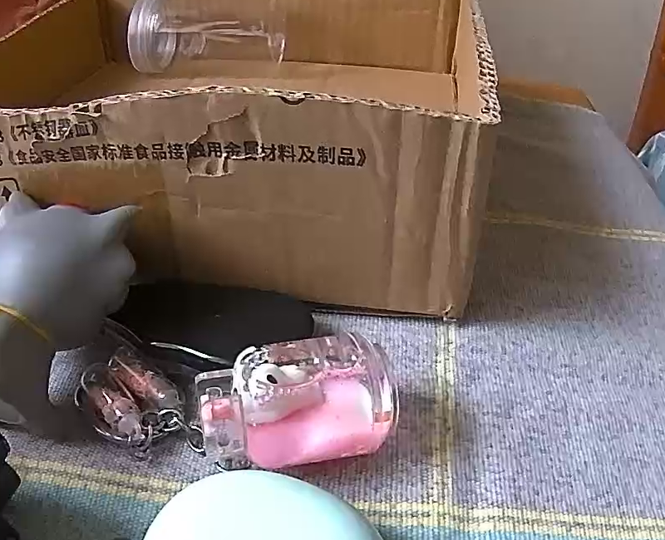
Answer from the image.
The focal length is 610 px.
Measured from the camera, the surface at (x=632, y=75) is 833 millimetres away.
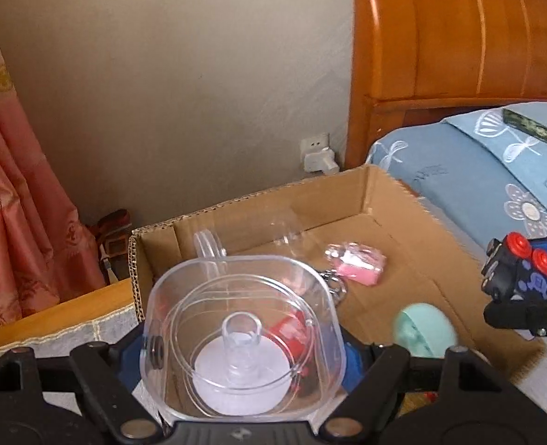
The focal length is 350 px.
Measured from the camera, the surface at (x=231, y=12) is 655 millimetres away.
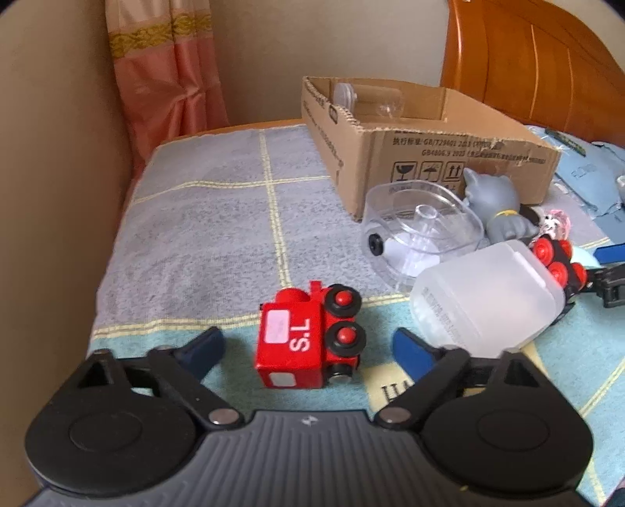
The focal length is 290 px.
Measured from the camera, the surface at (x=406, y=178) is 205 millimetres away.
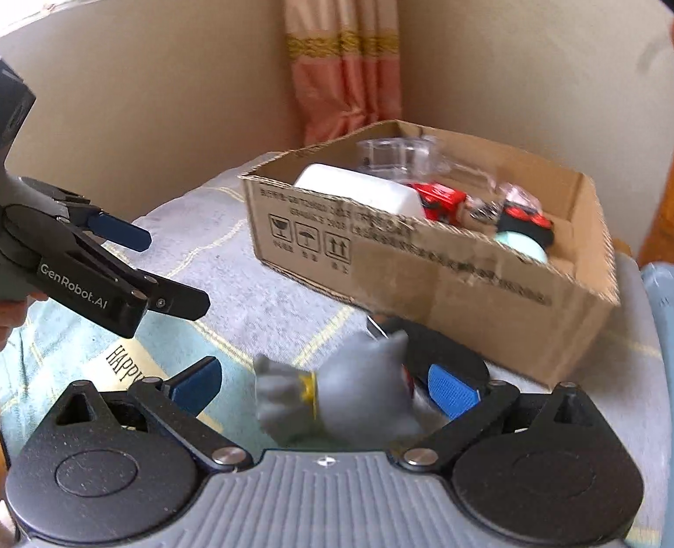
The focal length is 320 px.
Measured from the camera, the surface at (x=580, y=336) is 131 millimetres away.
